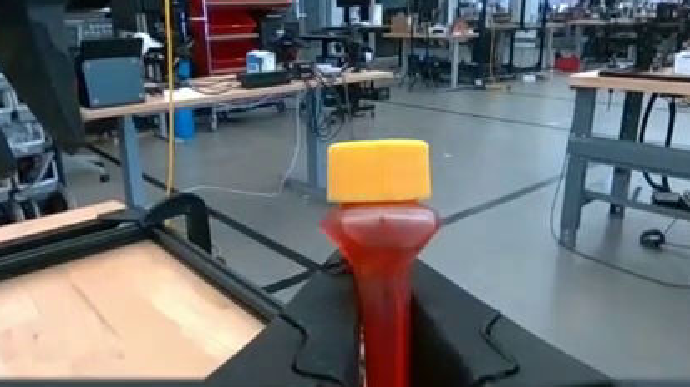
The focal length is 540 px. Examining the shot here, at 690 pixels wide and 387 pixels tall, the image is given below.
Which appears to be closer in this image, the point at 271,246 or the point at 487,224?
the point at 271,246

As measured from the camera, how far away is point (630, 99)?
2745 mm

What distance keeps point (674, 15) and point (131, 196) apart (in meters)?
2.692

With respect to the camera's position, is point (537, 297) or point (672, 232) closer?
point (537, 297)

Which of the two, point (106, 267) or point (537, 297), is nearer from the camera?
point (106, 267)

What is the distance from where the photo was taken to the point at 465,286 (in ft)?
7.601

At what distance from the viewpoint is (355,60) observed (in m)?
3.128

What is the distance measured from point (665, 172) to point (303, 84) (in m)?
1.665

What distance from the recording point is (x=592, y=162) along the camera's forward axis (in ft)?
8.332

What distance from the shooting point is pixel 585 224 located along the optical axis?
2925mm

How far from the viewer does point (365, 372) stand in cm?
8.5

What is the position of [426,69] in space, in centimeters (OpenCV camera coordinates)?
(98.3, -151.1, 655.7)

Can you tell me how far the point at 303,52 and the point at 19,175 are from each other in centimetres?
191.9

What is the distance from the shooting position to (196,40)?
4681mm

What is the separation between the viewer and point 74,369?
448 mm

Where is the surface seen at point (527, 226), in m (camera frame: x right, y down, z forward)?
(0.958, 0.170, 2.916)

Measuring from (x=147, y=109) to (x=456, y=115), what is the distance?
386.1cm

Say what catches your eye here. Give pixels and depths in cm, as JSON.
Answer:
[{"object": "small red bottle", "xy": [378, 289], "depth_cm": 8.7}]
